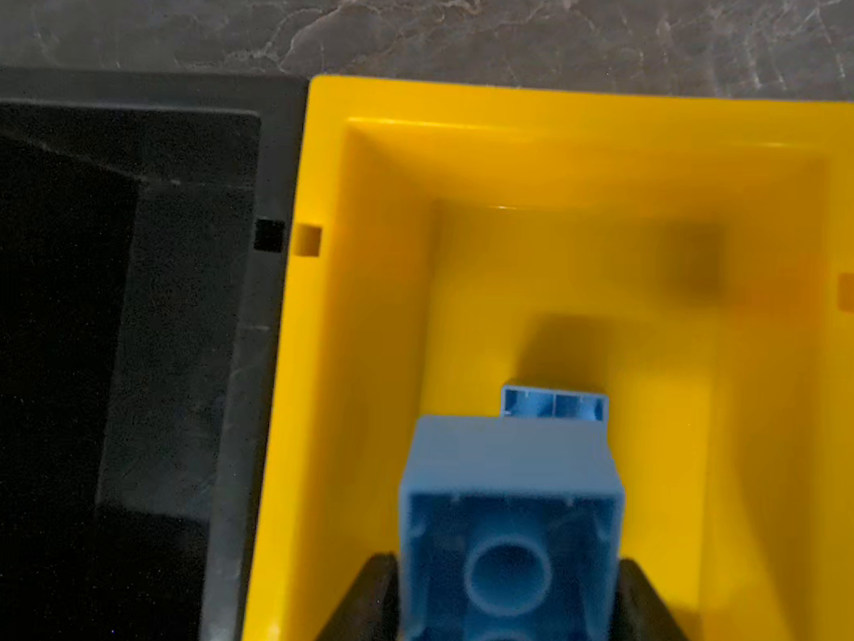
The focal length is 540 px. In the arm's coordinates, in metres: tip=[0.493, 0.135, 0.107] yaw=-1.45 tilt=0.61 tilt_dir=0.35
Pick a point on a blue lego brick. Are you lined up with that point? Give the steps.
Blue lego brick: at (512, 488)
Where the gripper would land if it went straight down: (499, 580)
Gap right in the image ≈ 0.005 m
Gap up in the image ≈ 0.021 m
Image right, in the arm's axes = (cos(yaw), sin(yaw)) = (cos(-1.45), sin(-1.45)) = (0.121, -0.993)
Image up, in the arm's axes = (-sin(yaw), cos(yaw)) = (0.993, 0.121)
Move = gap right * image right + gap up * image up = 0.005 * (0.121, -0.993) + 0.021 * (0.993, 0.121) = (0.021, -0.002) m
New position = tip + move = (0.493, 0.135) + (0.021, -0.002) = (0.514, 0.133) m
Length of the move = sqrt(0.021^2 + (-0.002)^2) = 0.021 m
Lined up (within 0.02 m)? 0.021 >= 0.02, so no
